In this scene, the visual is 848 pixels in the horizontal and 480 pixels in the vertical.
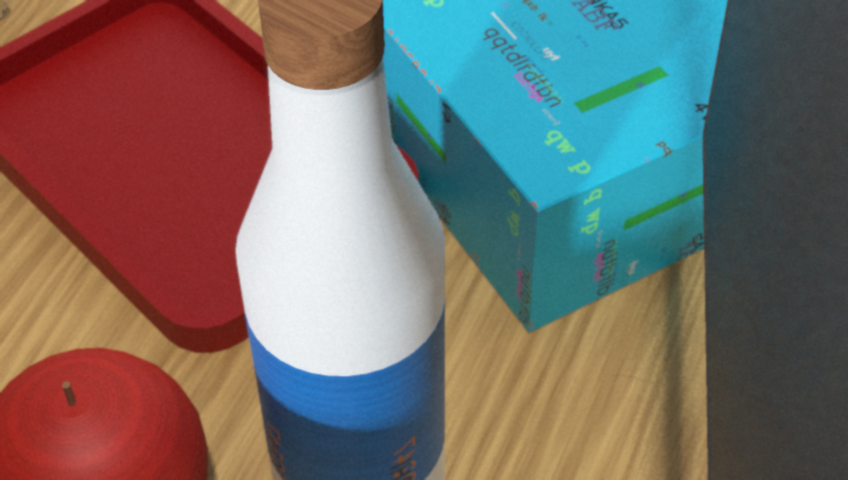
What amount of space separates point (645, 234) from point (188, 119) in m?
0.208

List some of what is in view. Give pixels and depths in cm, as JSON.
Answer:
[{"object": "bottle", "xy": [341, 261], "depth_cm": 40.5}]

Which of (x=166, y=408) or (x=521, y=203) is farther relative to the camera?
(x=521, y=203)

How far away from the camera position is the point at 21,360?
1.901 ft

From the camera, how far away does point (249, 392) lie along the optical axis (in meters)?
0.569

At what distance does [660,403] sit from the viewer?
56.4cm

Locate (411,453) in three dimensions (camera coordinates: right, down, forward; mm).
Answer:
(-4, 67, 478)

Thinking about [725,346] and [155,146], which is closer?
[725,346]

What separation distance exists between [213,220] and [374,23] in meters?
0.273

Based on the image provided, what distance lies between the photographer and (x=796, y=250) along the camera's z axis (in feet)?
0.961

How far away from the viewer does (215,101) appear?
0.664m

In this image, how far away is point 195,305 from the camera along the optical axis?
0.592 m

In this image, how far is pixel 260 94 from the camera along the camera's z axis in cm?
66.7

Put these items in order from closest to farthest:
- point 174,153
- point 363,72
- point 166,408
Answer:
point 363,72 → point 166,408 → point 174,153

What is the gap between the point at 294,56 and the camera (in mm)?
361

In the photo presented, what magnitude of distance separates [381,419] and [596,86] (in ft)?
0.583

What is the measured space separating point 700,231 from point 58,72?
11.50 inches

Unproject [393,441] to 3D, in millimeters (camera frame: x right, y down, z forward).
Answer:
(-9, 62, 466)
